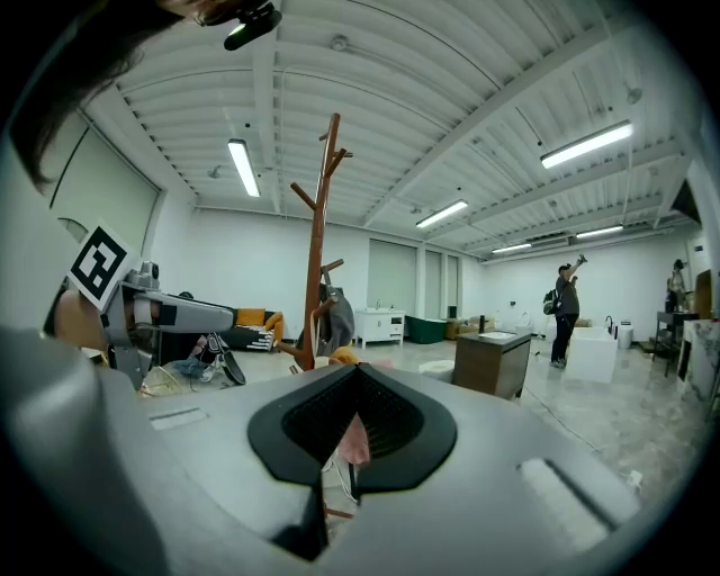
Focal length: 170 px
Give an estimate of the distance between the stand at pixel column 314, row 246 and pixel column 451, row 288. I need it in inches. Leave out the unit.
195
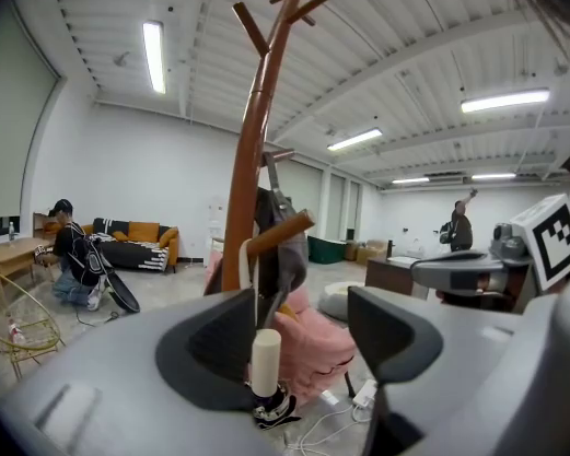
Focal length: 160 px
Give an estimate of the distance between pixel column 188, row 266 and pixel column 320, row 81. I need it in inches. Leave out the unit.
138
